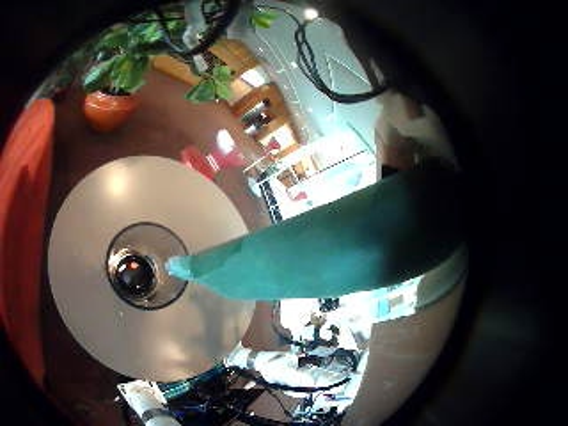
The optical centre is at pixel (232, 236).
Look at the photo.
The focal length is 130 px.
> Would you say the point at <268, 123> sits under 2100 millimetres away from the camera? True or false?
False
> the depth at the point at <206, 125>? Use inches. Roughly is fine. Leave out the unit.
107
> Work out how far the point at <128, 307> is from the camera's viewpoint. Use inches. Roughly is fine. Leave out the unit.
11
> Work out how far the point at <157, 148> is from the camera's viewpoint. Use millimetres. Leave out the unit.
1400
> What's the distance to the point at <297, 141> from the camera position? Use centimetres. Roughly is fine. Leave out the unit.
465
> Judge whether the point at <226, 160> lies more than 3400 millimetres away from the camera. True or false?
False
